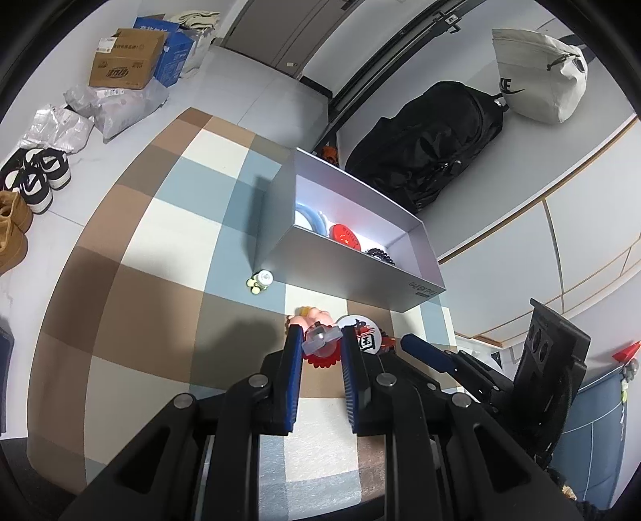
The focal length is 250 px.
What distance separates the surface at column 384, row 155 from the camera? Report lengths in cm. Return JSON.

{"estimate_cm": 52.1}

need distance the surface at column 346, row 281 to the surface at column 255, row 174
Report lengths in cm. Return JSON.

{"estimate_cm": 14.9}

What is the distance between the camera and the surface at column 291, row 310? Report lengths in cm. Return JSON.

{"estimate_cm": 19.1}

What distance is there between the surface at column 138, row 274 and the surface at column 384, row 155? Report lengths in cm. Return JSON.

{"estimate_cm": 55.2}

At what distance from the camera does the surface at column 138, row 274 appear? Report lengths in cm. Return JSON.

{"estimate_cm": 12.9}

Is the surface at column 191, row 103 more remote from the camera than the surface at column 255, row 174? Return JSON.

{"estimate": true}

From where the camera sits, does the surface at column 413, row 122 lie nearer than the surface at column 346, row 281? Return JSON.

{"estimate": false}

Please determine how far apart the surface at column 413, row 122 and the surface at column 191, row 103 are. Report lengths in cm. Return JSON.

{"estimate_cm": 101.0}

